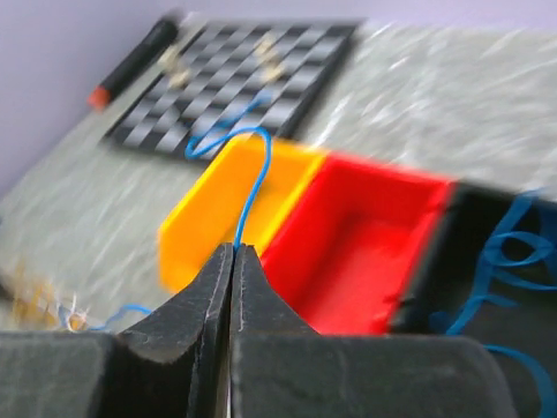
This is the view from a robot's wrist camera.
Prompt: Can you tell me whether the point at (529, 260) or the point at (52, 111) is closer to the camera? Answer in a sentence.
Response: Depth-wise, of the point at (529, 260) and the point at (52, 111), the nearer is the point at (529, 260).

Prompt: dist the point at (173, 42) to the point at (293, 126) (centimetres)? Answer in a sentence.
Response: The point at (293, 126) lies at a distance from the point at (173, 42) of about 41.8 cm.

Prompt: Tell me the distance from the viewpoint to the point at (548, 320). Report lengths in centimetres. Answer in a sentence.
Response: In this image, the depth of the point at (548, 320) is roughly 36.3 cm.

Prompt: Am I right that the point at (293, 126) is closer to the camera than the point at (182, 343), or not? True or false?
Response: false

